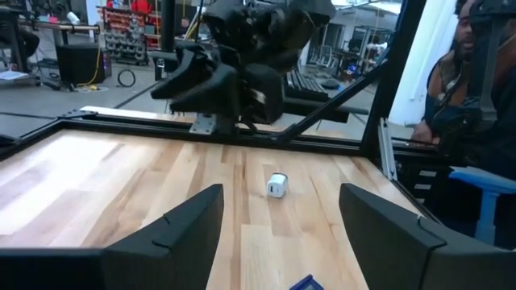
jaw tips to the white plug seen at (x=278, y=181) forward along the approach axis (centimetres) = 29.6
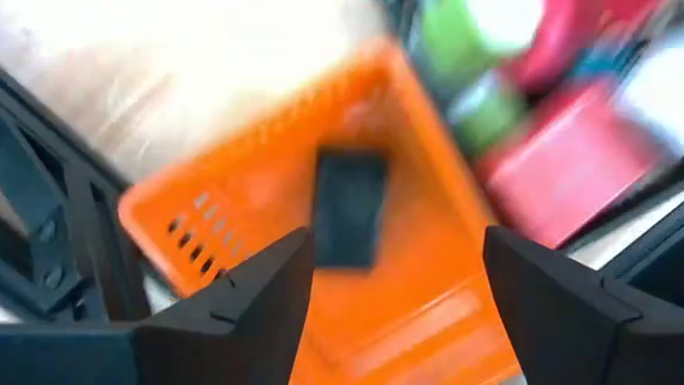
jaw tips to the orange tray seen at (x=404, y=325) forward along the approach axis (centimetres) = 7.9
